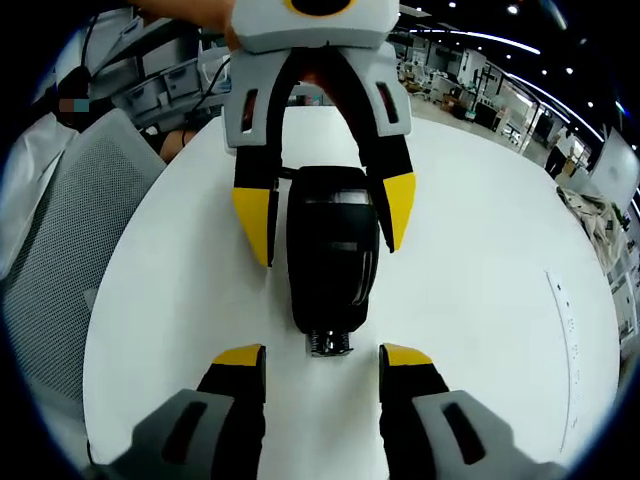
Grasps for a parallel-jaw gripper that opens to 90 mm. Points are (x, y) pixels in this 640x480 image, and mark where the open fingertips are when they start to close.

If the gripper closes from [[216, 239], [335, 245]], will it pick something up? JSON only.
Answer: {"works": false, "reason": "finger_hits_object"}

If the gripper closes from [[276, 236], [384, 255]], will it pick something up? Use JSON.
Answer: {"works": true}

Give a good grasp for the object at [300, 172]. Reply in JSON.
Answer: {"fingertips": [[266, 250], [391, 259]]}

